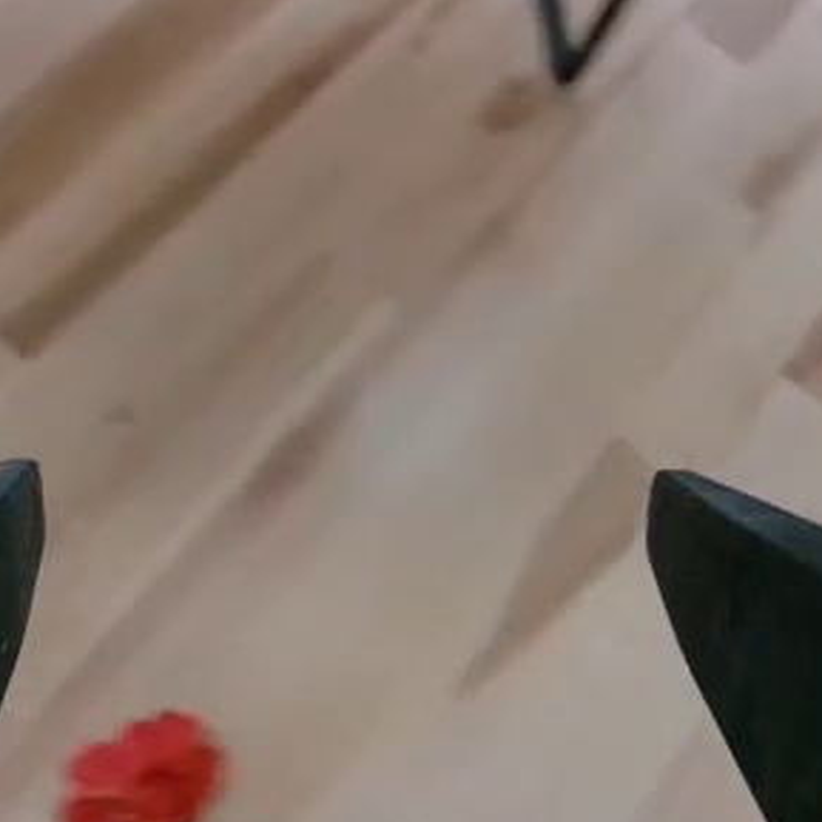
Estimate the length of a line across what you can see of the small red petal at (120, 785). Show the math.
Actual size ≈ 5.6 cm
Edges: (57, 804), (227, 755)
Size in the image = √((227 - 57)² + (804 - 755)²) = 177 px
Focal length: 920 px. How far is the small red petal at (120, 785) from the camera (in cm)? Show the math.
Depth = focal length × actual size / size in the image = 920 × 5.6 / 177 = 29.1 cm
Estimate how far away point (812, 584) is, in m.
0.079
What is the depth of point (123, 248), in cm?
36.2
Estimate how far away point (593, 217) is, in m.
0.388
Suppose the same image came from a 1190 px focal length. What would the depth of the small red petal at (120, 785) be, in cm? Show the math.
Depth = focal length × actual size / size in the image = 1190 × 5.6 / 177 = 37.6 cm
